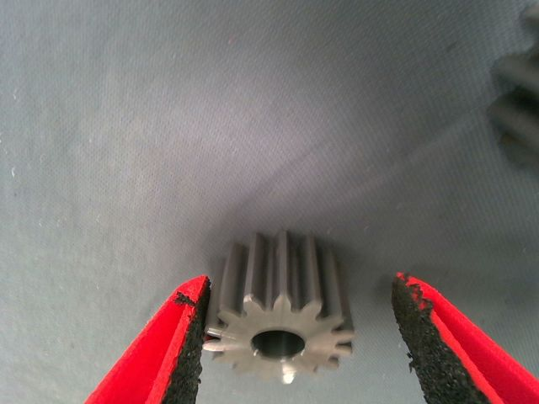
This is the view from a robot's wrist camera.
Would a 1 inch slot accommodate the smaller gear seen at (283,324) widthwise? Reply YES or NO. NO
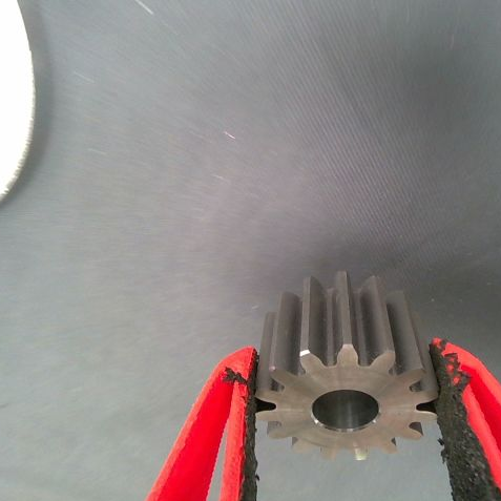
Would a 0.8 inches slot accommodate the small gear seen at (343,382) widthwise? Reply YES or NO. NO
